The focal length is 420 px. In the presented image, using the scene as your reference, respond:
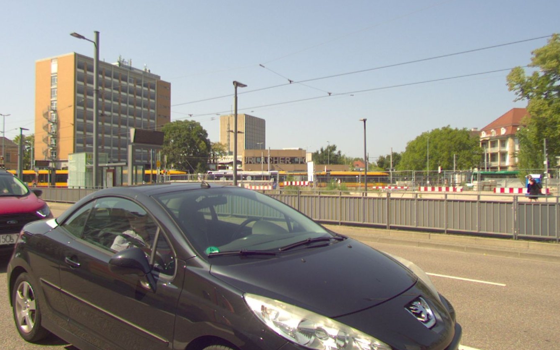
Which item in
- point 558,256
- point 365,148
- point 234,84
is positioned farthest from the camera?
point 365,148

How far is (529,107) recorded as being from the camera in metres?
52.7

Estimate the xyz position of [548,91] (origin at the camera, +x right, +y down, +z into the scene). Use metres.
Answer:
(35.09, -10.65, 57.09)

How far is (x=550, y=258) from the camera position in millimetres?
8318

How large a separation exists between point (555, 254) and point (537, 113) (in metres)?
51.8

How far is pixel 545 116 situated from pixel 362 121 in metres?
42.4

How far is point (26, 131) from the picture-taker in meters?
27.3

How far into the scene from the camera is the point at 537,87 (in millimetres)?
54649

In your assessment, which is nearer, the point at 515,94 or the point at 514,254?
the point at 514,254

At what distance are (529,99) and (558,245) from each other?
54.4 meters

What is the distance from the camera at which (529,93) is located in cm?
5598

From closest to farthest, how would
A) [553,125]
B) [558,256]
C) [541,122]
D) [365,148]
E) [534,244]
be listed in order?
1. [558,256]
2. [534,244]
3. [365,148]
4. [541,122]
5. [553,125]

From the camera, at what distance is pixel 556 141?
5220 cm

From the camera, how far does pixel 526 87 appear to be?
55496 mm

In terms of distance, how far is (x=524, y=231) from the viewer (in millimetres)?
9134

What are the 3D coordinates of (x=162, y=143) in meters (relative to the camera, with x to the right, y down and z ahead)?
(-5.73, -1.50, 19.91)

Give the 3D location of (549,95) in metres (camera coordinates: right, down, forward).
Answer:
(34.14, -9.97, 55.47)

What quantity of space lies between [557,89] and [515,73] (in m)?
5.11

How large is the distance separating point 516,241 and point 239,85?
9.60 m

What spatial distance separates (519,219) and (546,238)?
1.89ft

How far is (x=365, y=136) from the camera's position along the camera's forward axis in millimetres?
22944

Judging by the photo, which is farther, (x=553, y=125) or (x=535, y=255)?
(x=553, y=125)

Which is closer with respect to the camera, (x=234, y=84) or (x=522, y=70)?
(x=234, y=84)
